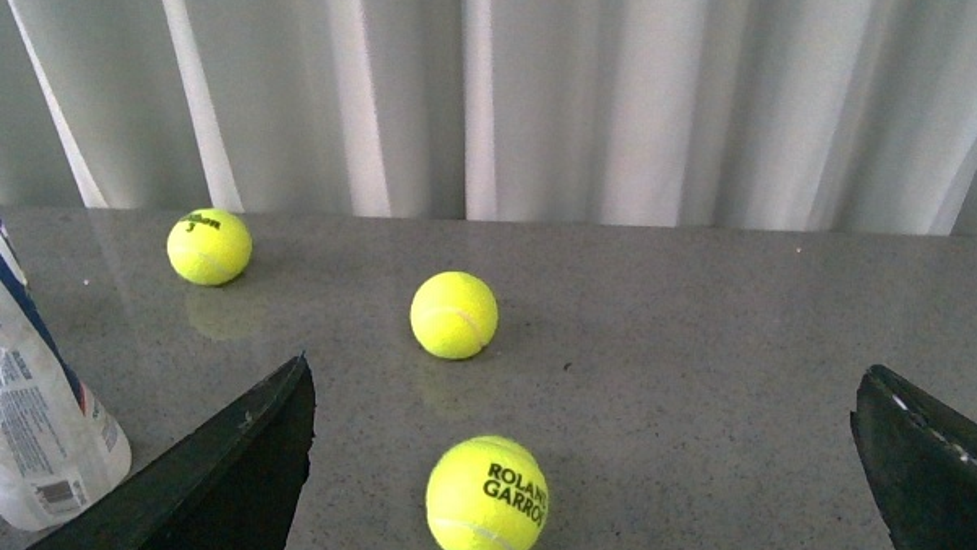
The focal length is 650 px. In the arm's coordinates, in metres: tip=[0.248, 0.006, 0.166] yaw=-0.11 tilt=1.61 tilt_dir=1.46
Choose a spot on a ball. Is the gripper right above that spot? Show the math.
Ball: pixel (486, 500)
Going straight down, the gripper lands: below the picture
Error right in the picture: about -0.030 m
Error up in the picture: about 0.151 m
Picture right, in the arm's axes = (cos(yaw), sin(yaw)) = (cos(-0.11), sin(-0.11)) = (0.994, -0.110)
Picture up, in the arm's axes = (-sin(yaw), cos(yaw)) = (0.110, 0.994)
Move = error right * picture right + error up * picture up = -0.030 * (0.994, -0.110) + 0.151 * (0.110, 0.994) = (-0.013, 0.153) m
Target = tip + move = (0.248, 0.006) + (-0.013, 0.153) = (0.235, 0.159) m
Length of the move = sqrt((-0.013)^2 + 0.153^2) = 0.154 m
Lined up (within 0.02 m)? 0.154 >= 0.02, so no
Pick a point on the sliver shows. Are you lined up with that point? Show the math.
Sliver shows: pixel (43, 422)
Going straight down, the gripper lands: below the picture
Error right in the picture: about -0.260 m
Error up in the picture: about 0.169 m
Picture right, in the arm's axes = (cos(yaw), sin(yaw)) = (cos(-0.11), sin(-0.11)) = (0.994, -0.110)
Picture up, in the arm's axes = (-sin(yaw), cos(yaw)) = (0.110, 0.994)
Move = error right * picture right + error up * picture up = -0.260 * (0.994, -0.110) + 0.169 * (0.110, 0.994) = (-0.240, 0.197) m
Target = tip + move = (0.248, 0.006) + (-0.240, 0.197) = (0.008, 0.203) m
Length of the move = sqrt((-0.240)^2 + 0.197^2) = 0.310 m
Lined up (within 0.02 m)? 0.310 >= 0.02, so no
